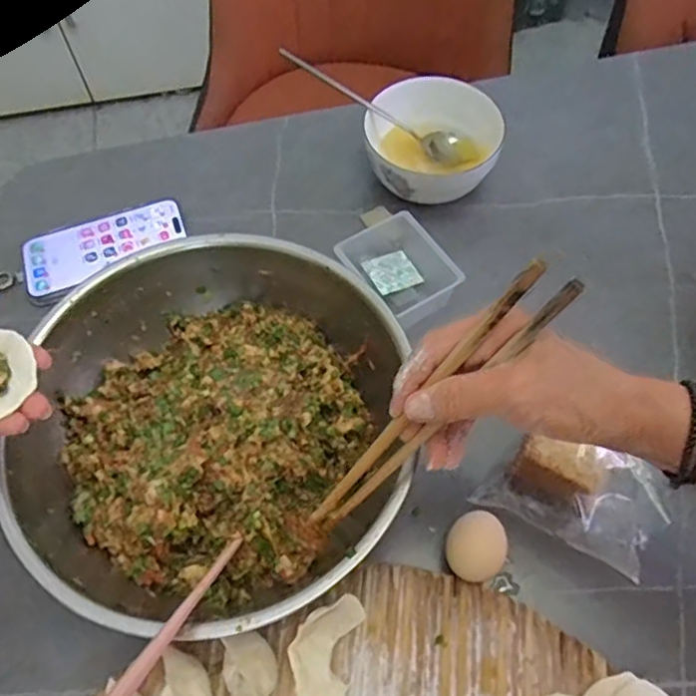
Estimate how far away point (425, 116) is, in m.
0.549
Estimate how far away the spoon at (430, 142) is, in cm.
56.6
